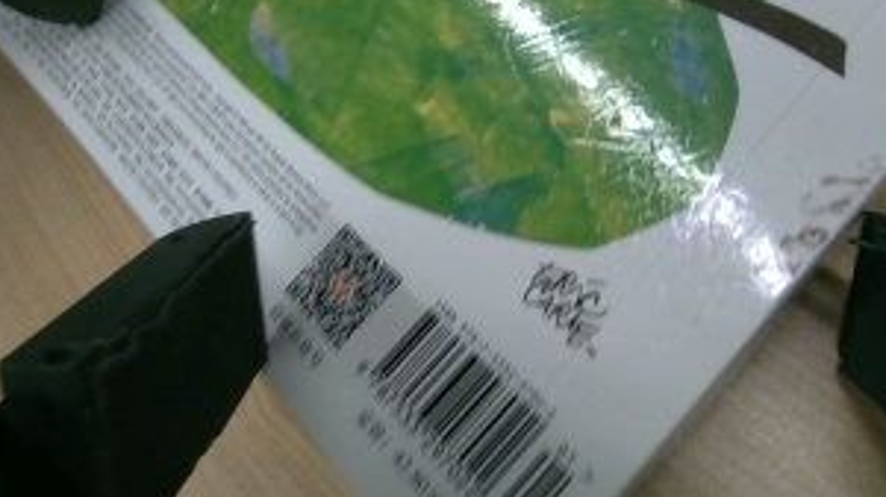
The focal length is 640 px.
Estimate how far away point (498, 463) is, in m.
0.08
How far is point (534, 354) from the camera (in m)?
0.08
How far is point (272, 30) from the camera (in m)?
0.11
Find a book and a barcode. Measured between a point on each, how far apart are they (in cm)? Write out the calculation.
Book: pixel (551, 74), depth ≈ 9.2 cm
Barcode: pixel (460, 398), depth ≈ 8.0 cm
Offset in the image plane ≈ 4.5 cm
Depth offset = 9.2 - 8.0 = 1.2 cm
Total distance = √(offset in the image plane² + depth offset²) = √(4.5² + 1.2²) = 4.7 cm
